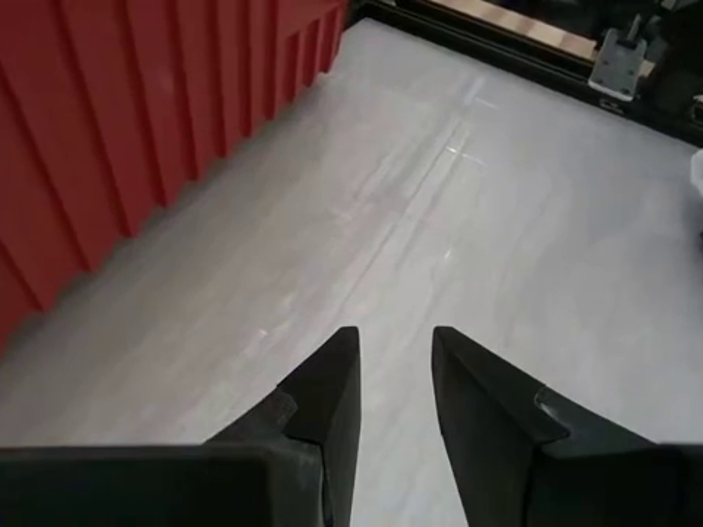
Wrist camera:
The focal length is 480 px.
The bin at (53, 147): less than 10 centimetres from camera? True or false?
false

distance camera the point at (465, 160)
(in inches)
16.9 inches

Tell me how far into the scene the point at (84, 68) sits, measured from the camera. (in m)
0.185 metres

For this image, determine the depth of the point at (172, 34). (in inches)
8.8 inches

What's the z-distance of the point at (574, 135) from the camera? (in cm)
48.7 centimetres

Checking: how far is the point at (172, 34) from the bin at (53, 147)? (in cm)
7.9 centimetres

